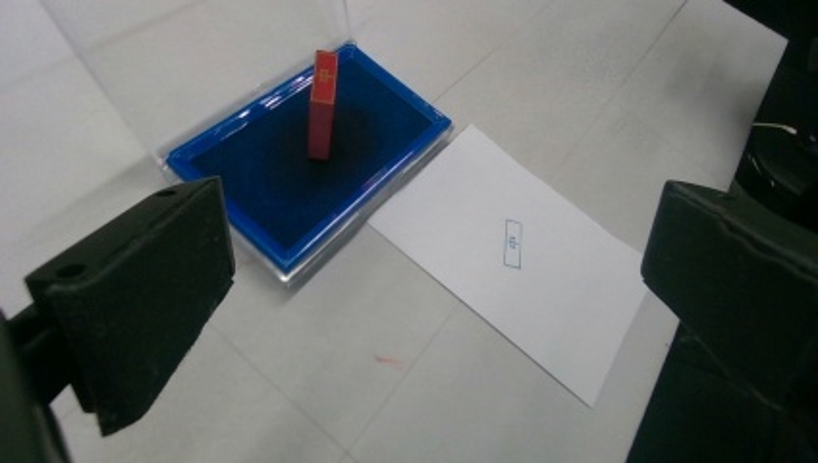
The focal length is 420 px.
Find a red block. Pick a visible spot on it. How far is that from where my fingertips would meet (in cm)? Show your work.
Where the fingertips would meet: at (427, 213), depth ≈ 10.8 cm
Red block: at (323, 97), depth ≈ 18.2 cm
Ahead = object depth - fingertip depth = 18.2 - 10.8 = 7.4 cm
Right of the fingertips ≈ -4.2 cm
Down from the fingertips ≈ -5.4 cm
Straight-line distance = √(ahead² + right² + down²) = √(7.4² + (-4.2)² + (-5.4)²) = 10.1 cm
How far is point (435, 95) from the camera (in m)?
0.279
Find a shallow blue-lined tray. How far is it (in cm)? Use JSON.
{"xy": [296, 197], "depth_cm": 20.6}
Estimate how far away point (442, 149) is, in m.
0.258
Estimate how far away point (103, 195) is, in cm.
19.9
